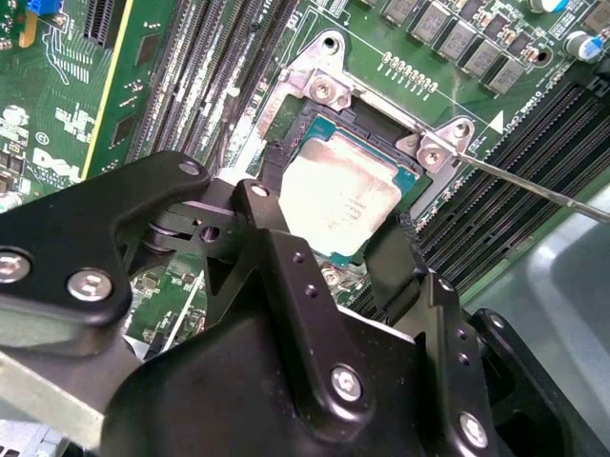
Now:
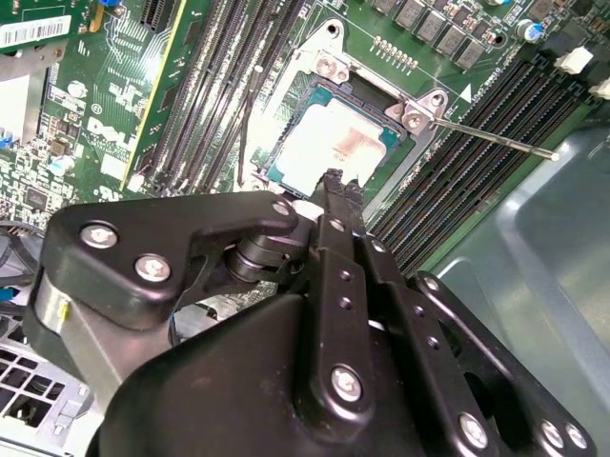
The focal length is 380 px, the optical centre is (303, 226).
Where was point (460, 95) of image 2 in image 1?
[490, 124]
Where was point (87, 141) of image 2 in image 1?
[34, 175]
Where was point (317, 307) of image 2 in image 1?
on the gripper
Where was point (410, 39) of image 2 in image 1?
[428, 56]
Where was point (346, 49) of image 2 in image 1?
[348, 68]
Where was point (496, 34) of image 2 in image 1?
[538, 50]
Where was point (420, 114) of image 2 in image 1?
[440, 149]
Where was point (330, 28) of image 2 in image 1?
[327, 41]
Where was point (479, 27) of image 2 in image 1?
[518, 40]
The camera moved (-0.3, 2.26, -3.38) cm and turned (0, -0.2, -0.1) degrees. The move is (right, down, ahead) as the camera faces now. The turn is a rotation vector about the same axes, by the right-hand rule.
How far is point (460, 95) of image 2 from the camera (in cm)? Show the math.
Same point in image 1: (490, 124)
Lens distortion: small
Without the rotation = (490, 124) rotated by (0, 0.2, 0.1) degrees = (492, 124)
Disparity in x = 492 - 460 = 32 px
Pixels from centre = 492 - 303 = 189 px
Depth = (focal length * move right - pixels from centre * move ahead) / disparity = (380 * (-0.3) - 189 * (-3.38)) / 32 = (-114 - (-638.82)) / 32 = 524.82 / 32 = 16.4 cm
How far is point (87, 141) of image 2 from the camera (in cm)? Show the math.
Same point in image 1: (34, 175)
Lens distortion: small
Without the rotation = (34, 175) rotated by (0, 0.2, 0.1) degrees = (36, 175)
Disparity in x = 36 - 87 = -51 px
Pixels from centre = 36 - 303 = -267 px
Depth = (focal length * move right - pixels from centre * move ahead) / disparity = (380 * (-0.3) - (-267) * (-3.38)) / (-51) = (-114 - 902.46) / (-51) = -1016.46 / (-51) = 19.9 cm
